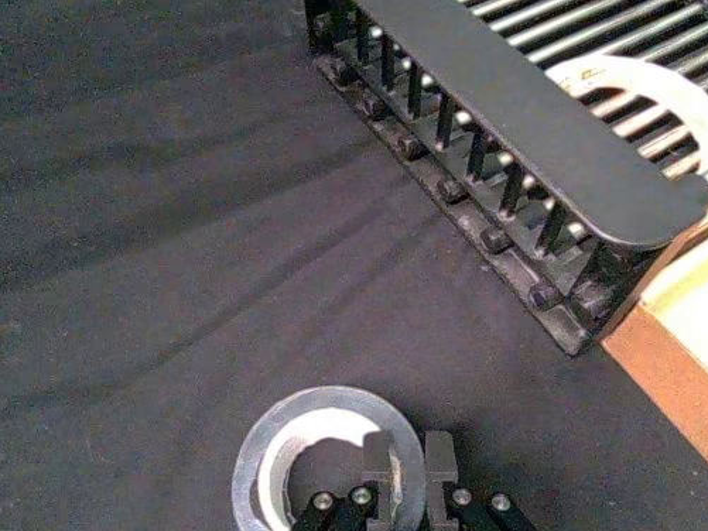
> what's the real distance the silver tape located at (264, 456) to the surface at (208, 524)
about 3.3 centimetres
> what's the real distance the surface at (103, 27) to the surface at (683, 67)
about 32.9 centimetres
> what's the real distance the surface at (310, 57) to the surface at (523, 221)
about 16.4 centimetres
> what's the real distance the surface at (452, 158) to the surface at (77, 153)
about 18.7 centimetres
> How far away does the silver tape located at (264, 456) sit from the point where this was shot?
about 18.0 centimetres
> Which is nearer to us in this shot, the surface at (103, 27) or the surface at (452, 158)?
the surface at (452, 158)
